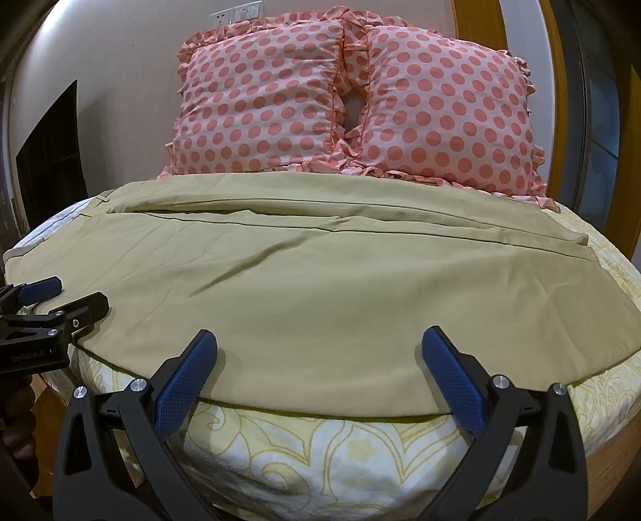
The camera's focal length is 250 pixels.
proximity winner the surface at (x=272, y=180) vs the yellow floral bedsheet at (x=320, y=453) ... The yellow floral bedsheet at (x=320, y=453).
